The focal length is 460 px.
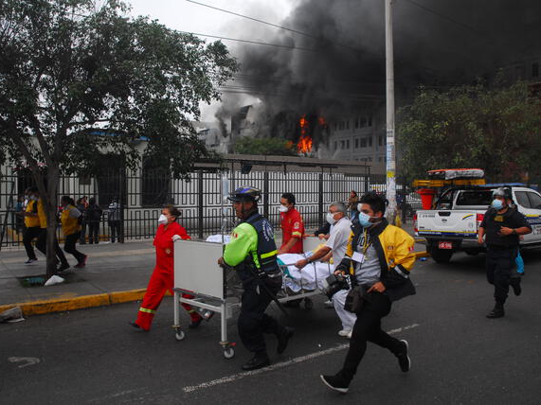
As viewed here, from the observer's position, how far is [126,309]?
690 centimetres

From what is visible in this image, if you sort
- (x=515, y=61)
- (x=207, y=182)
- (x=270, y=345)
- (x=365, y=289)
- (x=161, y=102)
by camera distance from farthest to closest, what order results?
(x=515, y=61), (x=207, y=182), (x=161, y=102), (x=270, y=345), (x=365, y=289)

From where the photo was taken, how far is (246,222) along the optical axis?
4400 mm

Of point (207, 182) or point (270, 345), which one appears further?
point (207, 182)

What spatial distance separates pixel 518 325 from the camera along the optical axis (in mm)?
5830

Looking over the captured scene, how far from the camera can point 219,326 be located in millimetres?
5838

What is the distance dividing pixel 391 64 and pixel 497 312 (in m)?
8.74

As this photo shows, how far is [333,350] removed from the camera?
16.3 feet

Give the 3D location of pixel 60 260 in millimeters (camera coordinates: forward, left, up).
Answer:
(9196, 4193, -1161)

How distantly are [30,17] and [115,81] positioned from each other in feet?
4.92

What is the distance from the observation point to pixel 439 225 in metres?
10.1

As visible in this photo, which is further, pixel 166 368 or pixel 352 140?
pixel 352 140

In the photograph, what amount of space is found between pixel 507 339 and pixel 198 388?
3.59 metres

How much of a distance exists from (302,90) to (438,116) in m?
25.5

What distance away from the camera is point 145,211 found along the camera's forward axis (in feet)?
44.1

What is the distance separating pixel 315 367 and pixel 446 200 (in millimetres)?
8454

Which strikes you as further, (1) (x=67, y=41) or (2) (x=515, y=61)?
(2) (x=515, y=61)

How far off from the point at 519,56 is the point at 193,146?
40522 millimetres

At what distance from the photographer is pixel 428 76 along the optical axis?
33.4 meters

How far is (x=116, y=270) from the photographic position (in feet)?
30.6

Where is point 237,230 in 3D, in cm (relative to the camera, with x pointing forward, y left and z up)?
(427, 31, -26)

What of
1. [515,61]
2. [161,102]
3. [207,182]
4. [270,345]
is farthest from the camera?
[515,61]

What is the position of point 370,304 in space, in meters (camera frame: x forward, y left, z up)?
(3.84, -0.83, -0.84)
